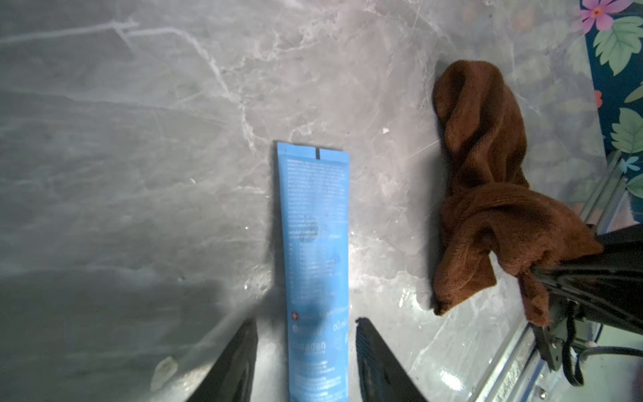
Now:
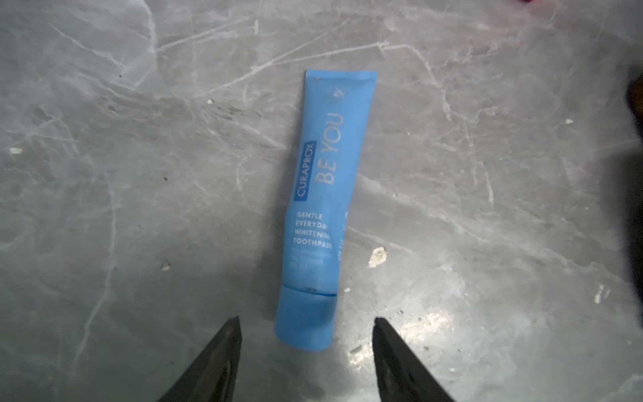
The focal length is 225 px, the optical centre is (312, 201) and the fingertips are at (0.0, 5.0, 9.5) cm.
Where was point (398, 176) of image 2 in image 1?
[182, 250]
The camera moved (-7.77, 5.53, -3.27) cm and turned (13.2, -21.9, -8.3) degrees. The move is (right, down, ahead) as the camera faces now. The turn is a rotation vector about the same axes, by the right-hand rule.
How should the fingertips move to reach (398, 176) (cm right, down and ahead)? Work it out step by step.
Same point in image 1: (182, 250)
Lens distortion: small
With the camera's turn undone = (182, 250) rotated by (-13.2, 21.9, 8.3) degrees = (267, 285)
Shift in x = 267 - 398 = -131 px
Pixels from centre = 267 - 312 = -45 px
Depth = (focal length * move right - pixels from centre * move ahead) / shift = (225 * (-7.77) - (-45) * (-3.27)) / (-131) = (-1748.25 - 147.15) / (-131) = -1895.4 / (-131) = 14.5 cm
Right of the camera = (x - centre x) * depth / focal length = (398 - 312) * 14.5 / 225 = 5.5 cm
Down from the camera = (y - centre y) * depth / focal length = (176 - 201) * 14.5 / 225 = -1.6 cm
Offset = (right, down, depth) - fingertips = (5.5, -1.6, 14.5) - (0.0, 5.0, 9.5) = (5.5, -6.6, 5.0) cm
Would the fingertips close on that exact spot? no
